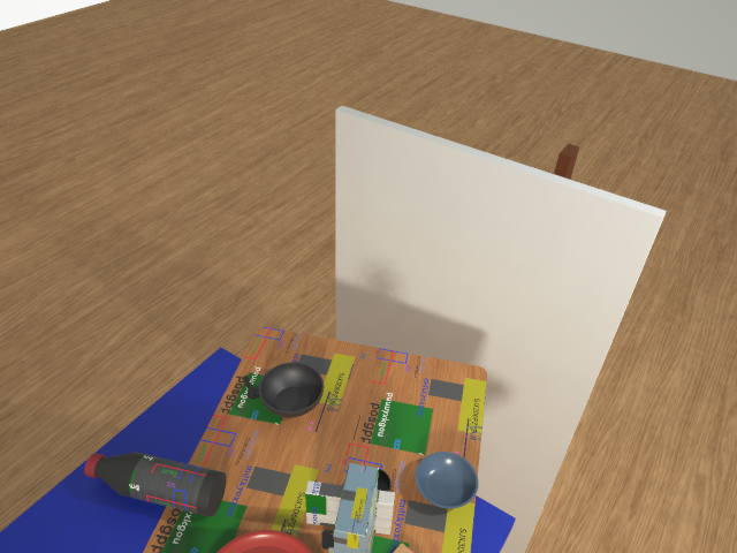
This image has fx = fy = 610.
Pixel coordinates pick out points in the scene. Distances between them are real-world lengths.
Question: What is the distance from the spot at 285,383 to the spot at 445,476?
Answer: ~11.1 inches

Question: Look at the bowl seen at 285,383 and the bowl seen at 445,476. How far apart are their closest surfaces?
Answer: ~6.8 inches

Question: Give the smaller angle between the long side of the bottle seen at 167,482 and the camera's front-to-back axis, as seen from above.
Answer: ~79 degrees

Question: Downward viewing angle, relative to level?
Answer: ~40 degrees

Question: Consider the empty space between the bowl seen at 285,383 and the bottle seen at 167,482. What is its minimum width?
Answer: ~4.5 inches

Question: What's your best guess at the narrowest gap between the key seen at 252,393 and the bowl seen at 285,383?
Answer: ~0.6 inches

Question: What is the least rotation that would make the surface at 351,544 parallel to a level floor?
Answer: ~90 degrees

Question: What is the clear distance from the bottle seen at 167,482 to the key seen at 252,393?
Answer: ~5.9 inches

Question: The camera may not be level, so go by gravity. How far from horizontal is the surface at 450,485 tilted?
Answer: ~0 degrees

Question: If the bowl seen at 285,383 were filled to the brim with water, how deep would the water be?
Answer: ~1.2 inches

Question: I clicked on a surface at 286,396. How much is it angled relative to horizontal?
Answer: ~0 degrees

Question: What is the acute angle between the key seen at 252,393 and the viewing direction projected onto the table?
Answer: ~40 degrees

